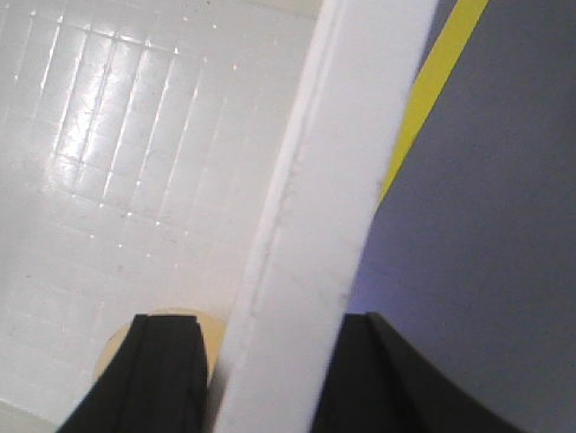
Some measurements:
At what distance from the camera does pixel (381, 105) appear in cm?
8.5

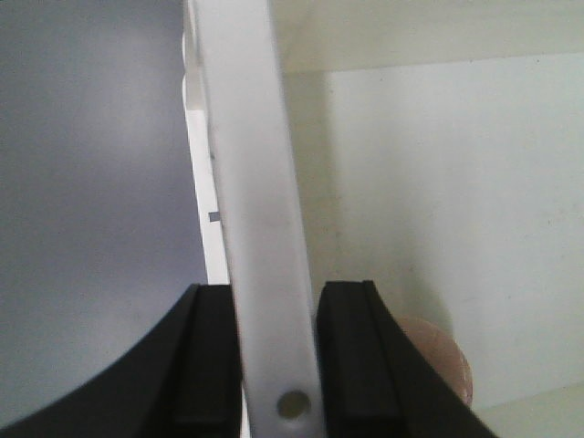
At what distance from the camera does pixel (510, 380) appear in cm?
34.8

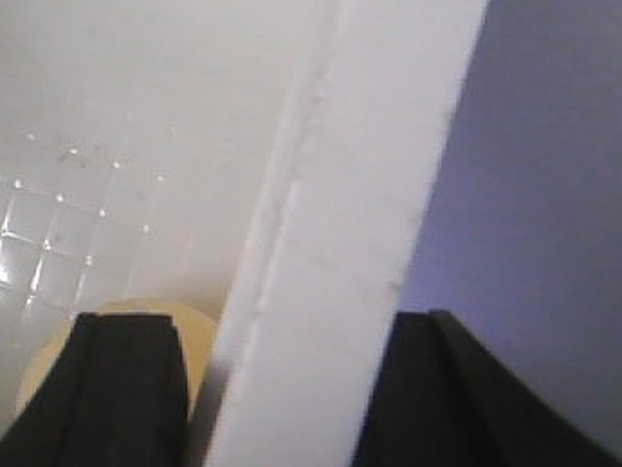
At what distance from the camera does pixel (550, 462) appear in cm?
8.3

